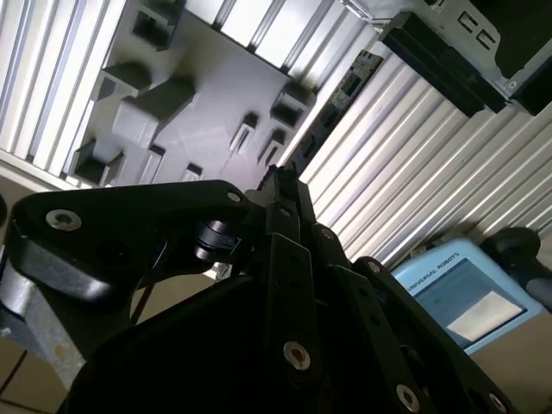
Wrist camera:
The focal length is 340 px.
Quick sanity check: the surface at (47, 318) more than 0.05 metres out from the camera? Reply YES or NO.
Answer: YES.
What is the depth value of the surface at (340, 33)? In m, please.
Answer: 0.338 metres.
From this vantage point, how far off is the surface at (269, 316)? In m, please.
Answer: 0.068 metres.
